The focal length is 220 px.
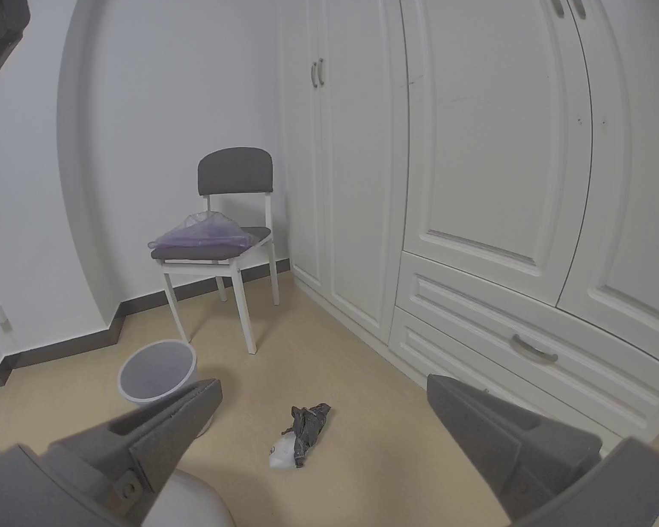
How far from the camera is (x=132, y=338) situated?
82.6 centimetres

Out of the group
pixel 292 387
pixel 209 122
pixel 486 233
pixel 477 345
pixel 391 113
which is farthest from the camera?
pixel 209 122

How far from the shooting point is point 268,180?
91.0cm

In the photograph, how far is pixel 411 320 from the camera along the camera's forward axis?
63.4cm

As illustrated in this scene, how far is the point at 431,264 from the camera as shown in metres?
0.54

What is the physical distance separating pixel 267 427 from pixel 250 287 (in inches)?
37.31

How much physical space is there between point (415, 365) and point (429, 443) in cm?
24.7

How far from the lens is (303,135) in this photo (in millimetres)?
887

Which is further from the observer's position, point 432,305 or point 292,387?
point 292,387

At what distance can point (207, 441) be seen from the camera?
0.47m

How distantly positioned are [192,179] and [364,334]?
1.19 metres

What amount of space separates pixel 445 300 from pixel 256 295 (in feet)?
3.43

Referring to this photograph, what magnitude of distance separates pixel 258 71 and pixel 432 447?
1902 millimetres

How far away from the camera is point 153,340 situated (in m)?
0.84

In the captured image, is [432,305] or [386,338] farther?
[386,338]

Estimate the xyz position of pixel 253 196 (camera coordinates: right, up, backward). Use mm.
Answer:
(-464, 415, -1280)

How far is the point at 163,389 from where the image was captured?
53.4 centimetres

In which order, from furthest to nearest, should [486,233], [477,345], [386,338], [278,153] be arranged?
[278,153] → [386,338] → [477,345] → [486,233]

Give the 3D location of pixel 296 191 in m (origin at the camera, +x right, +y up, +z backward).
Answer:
(-0.161, 0.354, -1.057)

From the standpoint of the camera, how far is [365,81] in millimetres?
544

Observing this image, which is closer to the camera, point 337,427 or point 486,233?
point 486,233

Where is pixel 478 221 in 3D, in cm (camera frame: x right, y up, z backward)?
(32.0, 9.1, -42.1)

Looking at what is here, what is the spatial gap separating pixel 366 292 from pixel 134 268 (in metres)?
1.25
